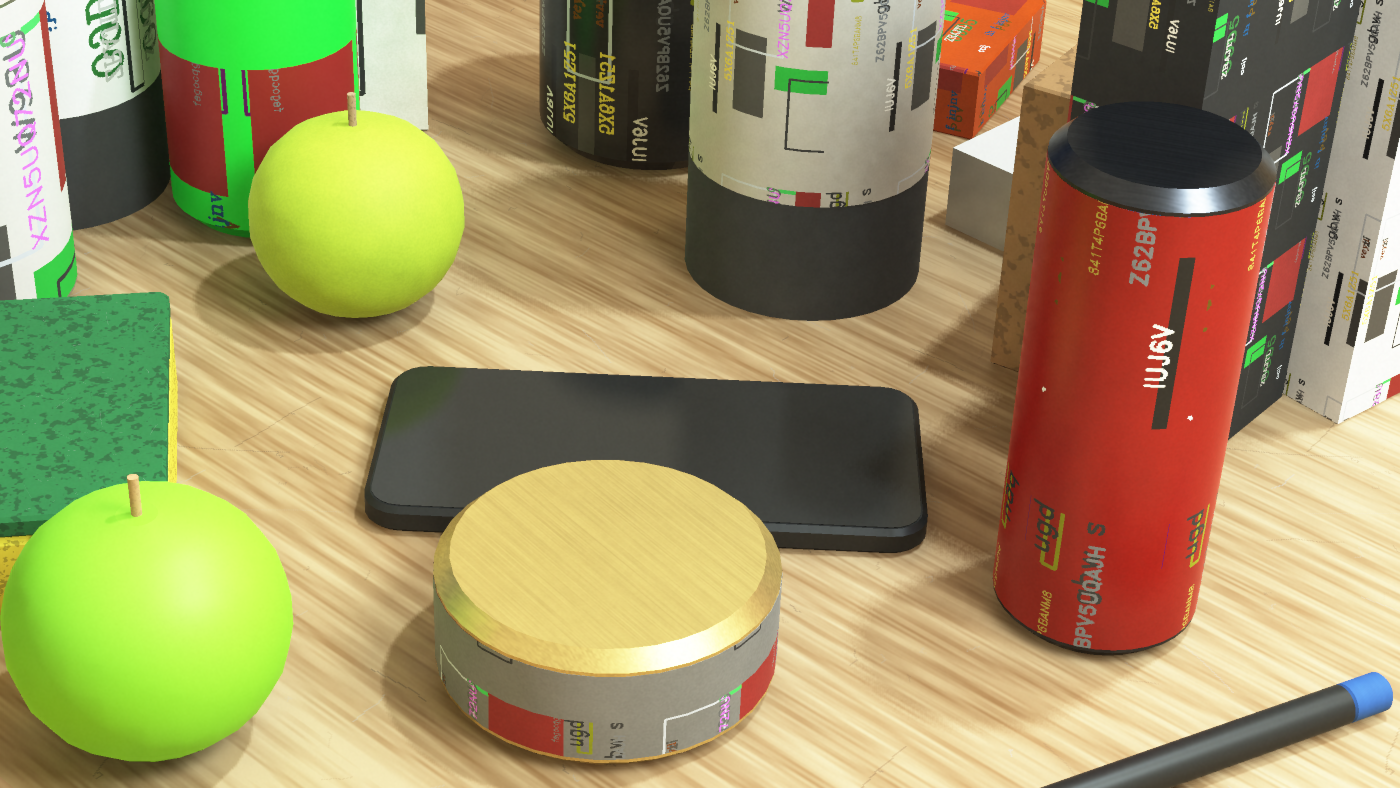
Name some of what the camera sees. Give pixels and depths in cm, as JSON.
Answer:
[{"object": "can", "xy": [1129, 372], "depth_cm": 56.0}]

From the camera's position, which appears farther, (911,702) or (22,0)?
(22,0)

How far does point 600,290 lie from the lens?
29.75 inches

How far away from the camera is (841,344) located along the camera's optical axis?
2.406 feet

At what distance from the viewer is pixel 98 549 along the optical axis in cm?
53.4

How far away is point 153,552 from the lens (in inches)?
21.01

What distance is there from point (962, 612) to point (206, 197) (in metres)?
0.293

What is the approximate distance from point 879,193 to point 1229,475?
13.6 centimetres

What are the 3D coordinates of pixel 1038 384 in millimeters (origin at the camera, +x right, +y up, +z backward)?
(82, 2, -579)

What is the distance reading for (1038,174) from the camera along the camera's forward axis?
68.7 centimetres

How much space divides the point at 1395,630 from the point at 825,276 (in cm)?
20.6

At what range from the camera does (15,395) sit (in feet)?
2.081

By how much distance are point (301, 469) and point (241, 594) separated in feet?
0.425

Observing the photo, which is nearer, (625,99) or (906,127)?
(906,127)

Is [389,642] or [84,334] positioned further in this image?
[84,334]

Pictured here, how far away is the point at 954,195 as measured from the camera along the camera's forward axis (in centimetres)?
79.3

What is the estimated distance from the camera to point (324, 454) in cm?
67.3

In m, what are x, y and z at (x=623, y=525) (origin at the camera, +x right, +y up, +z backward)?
(-0.019, -0.032, -0.590)
